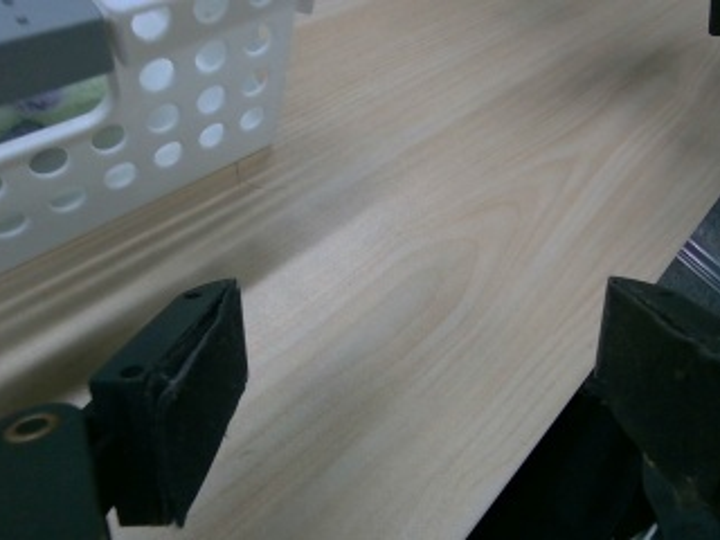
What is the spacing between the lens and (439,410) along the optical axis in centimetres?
14.8

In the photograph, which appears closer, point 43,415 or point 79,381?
point 43,415

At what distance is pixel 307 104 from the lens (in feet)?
0.656

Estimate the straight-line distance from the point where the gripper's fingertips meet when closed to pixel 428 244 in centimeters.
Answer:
6.9

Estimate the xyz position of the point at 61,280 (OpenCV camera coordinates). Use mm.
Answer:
(-85, 3, 143)

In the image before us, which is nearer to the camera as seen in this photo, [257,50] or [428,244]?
[257,50]

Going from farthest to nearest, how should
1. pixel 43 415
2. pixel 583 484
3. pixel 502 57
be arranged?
pixel 502 57 > pixel 583 484 > pixel 43 415

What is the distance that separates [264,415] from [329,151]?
0.338 feet

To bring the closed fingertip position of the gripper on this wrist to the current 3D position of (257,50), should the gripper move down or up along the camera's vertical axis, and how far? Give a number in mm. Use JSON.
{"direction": "up", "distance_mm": 68}

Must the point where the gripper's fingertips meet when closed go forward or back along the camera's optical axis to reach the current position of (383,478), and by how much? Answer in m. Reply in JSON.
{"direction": "forward", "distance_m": 0.022}

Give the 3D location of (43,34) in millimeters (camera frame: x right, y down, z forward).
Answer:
(-52, -39, 82)

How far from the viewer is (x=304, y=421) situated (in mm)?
137

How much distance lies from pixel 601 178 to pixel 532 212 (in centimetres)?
4.9

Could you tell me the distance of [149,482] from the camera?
0.065 m

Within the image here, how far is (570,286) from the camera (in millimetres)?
184

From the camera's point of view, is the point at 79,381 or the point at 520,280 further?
the point at 520,280

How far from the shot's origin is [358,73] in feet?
0.715

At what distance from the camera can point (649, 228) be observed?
210 mm

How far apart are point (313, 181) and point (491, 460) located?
0.113 m

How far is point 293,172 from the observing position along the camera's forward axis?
0.595ft

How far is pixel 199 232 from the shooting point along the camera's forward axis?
0.160 meters

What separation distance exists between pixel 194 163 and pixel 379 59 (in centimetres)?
11.1

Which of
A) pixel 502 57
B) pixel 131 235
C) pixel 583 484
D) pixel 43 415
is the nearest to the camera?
pixel 43 415

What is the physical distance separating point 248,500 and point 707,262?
130.1 centimetres

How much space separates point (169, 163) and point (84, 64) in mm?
60

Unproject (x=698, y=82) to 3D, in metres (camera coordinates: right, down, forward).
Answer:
(0.204, -0.113, 0.281)

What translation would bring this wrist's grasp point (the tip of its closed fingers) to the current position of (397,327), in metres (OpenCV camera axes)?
(-0.004, 0.012, 0.047)
